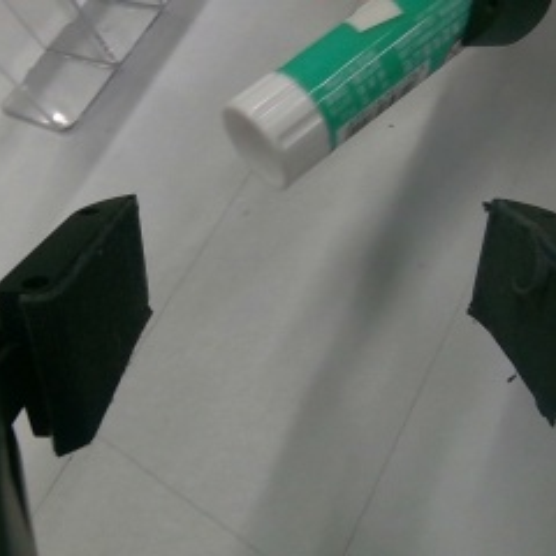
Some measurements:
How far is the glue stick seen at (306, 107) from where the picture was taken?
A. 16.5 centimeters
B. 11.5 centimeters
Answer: B. 11.5 centimeters
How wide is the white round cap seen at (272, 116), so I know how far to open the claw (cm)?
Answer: 2.2 centimeters.
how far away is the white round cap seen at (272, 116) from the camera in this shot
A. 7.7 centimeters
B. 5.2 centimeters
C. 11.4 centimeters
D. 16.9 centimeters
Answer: C. 11.4 centimeters
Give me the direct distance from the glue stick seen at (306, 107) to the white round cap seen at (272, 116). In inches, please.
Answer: 0.3 inches.
